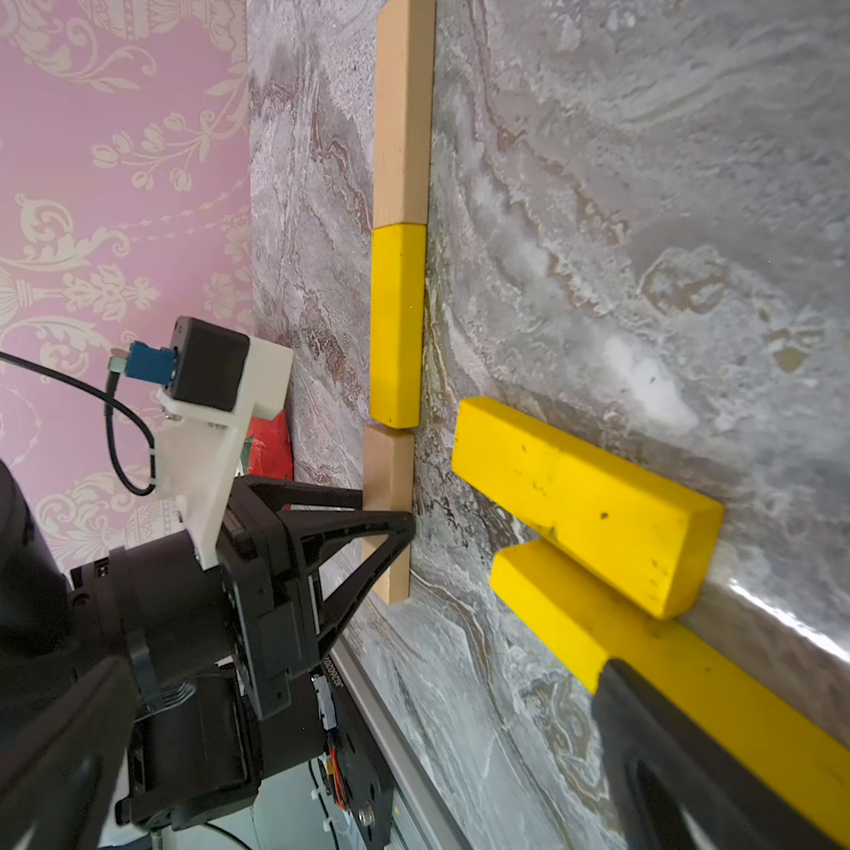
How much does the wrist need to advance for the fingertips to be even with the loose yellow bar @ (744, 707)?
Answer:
0.8 cm
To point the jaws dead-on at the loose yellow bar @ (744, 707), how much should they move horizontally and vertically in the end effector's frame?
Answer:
Right by 8.8 cm and down by 1.6 cm
